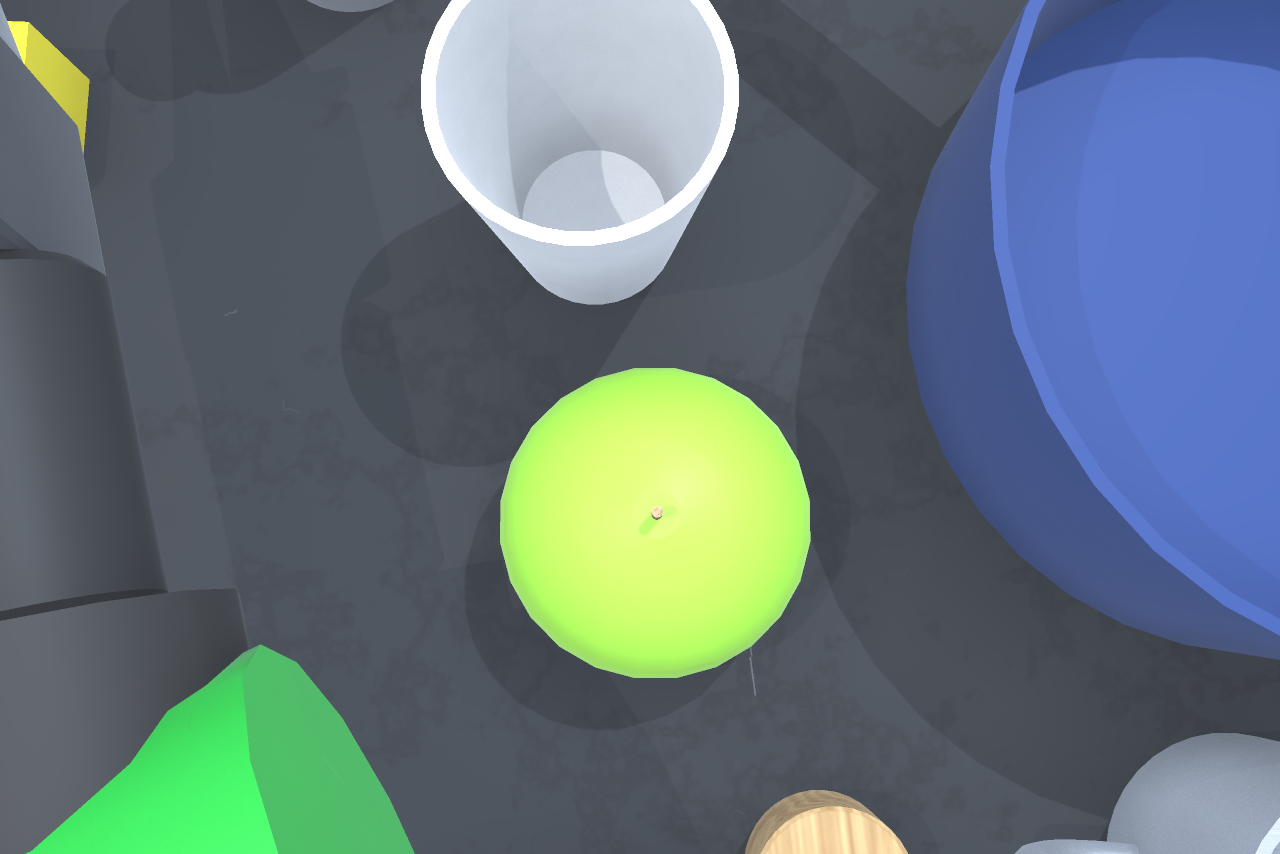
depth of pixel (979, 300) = 0.331 metres
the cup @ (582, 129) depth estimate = 0.411 metres
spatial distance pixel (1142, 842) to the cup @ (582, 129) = 0.235 metres
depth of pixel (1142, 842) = 0.382 metres
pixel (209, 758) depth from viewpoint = 0.240 metres
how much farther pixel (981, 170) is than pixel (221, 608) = 0.050 metres
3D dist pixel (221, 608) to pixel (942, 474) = 0.218 metres
